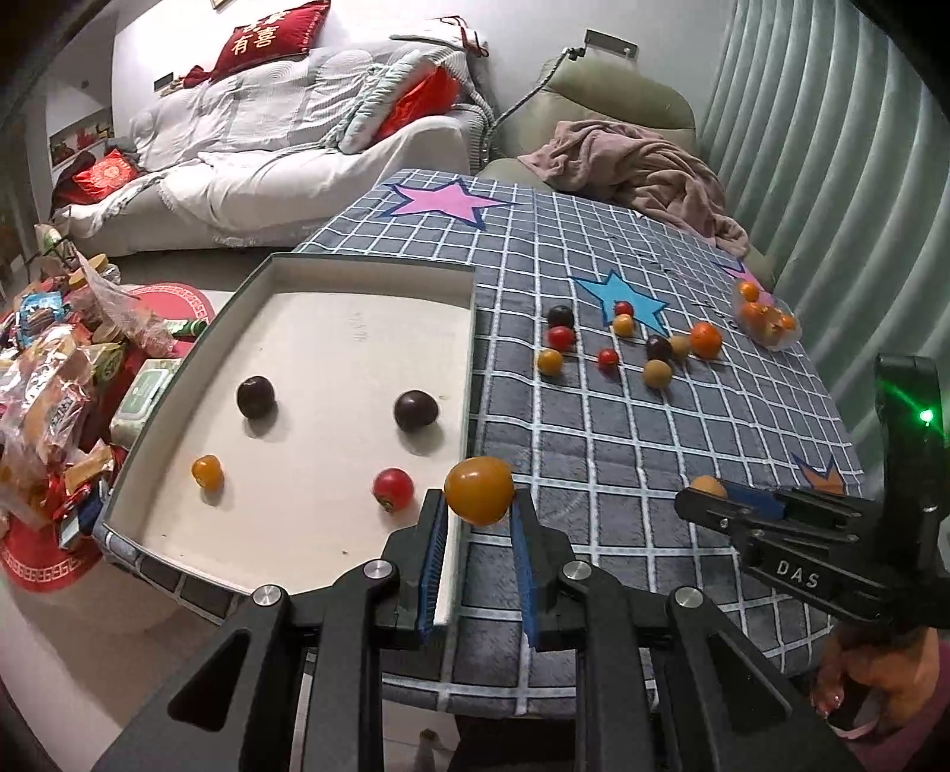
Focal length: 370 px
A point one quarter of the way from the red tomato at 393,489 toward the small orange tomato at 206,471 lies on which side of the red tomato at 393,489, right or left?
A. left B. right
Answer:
A
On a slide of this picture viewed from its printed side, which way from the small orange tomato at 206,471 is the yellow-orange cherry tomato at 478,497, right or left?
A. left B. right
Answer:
B
